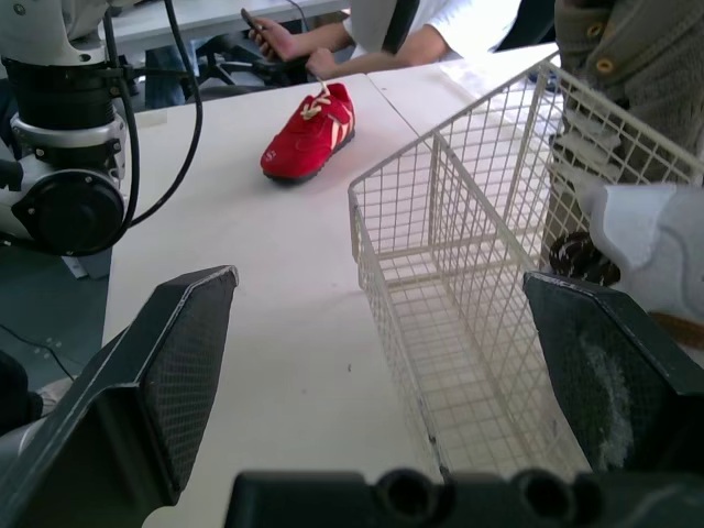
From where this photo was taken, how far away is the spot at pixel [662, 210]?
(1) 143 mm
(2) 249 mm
1
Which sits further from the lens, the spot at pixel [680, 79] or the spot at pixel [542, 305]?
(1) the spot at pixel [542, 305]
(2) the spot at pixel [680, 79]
2
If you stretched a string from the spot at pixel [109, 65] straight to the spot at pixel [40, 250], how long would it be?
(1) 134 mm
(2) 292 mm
1
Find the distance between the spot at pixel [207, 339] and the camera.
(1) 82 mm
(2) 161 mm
1
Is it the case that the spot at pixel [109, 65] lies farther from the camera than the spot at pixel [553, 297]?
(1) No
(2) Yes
2
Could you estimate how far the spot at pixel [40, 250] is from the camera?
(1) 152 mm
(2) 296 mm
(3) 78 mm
2
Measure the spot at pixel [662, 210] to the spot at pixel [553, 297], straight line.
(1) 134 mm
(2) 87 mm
2
